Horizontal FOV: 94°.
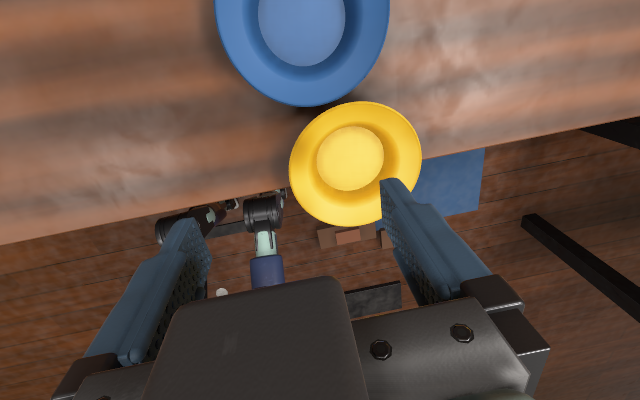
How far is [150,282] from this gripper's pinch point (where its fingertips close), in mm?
70

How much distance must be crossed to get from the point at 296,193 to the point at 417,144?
96mm

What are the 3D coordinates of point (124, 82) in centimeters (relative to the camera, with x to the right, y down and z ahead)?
(-13.1, -7.9, 19.9)

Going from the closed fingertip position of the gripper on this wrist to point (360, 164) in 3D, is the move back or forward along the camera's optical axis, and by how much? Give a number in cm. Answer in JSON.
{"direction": "forward", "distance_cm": 8.5}

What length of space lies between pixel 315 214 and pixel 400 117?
9.6 centimetres

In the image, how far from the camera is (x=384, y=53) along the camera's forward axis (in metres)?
0.208

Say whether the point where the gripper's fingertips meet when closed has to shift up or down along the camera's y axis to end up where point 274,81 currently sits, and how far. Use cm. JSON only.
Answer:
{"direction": "up", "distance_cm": 8.6}

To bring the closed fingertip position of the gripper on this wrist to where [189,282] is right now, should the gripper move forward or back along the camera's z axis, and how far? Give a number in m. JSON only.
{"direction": "back", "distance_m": 0.027}

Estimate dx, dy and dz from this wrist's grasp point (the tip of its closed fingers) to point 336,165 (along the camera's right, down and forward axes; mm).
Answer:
(28, -39, 83)

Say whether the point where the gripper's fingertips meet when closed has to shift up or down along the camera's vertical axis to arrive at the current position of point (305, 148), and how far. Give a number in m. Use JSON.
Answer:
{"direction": "up", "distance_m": 0.047}

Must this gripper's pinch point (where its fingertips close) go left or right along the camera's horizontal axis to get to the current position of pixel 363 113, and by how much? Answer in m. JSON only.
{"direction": "right", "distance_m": 0.044}

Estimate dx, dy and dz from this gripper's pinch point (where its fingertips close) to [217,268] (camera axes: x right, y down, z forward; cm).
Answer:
(-42.8, 28.5, 112.5)

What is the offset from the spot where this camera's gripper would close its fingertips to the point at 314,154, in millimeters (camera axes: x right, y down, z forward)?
(10, -45, 65)

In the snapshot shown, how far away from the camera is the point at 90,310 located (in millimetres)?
1318

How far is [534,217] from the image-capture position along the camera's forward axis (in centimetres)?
130.2

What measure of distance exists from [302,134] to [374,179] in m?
0.080

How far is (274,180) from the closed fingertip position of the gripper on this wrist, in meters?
0.096

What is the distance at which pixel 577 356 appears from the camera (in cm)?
197.9

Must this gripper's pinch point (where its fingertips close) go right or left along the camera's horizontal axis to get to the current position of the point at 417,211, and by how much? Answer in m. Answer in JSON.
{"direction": "right", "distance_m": 0.054}

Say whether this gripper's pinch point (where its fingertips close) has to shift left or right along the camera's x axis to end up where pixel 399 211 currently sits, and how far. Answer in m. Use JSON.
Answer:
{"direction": "right", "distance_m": 0.048}
